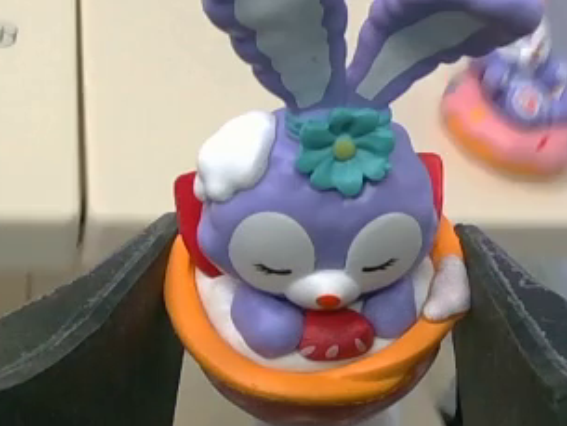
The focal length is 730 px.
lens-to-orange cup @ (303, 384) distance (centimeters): 12.0
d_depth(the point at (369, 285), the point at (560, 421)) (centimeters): 4.9
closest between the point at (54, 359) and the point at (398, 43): point at (54, 359)
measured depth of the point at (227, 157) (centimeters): 11.5
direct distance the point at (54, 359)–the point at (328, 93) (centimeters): 5.4
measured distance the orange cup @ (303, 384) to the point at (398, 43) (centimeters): 5.6
